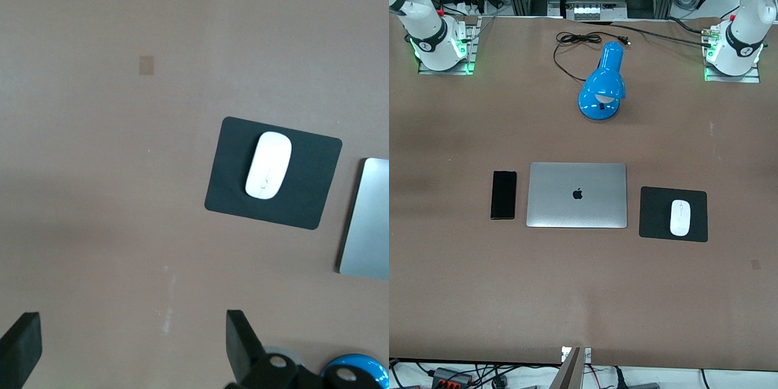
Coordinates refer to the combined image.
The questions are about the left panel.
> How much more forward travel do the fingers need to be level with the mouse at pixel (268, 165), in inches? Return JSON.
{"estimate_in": 14.2}
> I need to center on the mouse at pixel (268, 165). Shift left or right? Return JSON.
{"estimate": "right"}
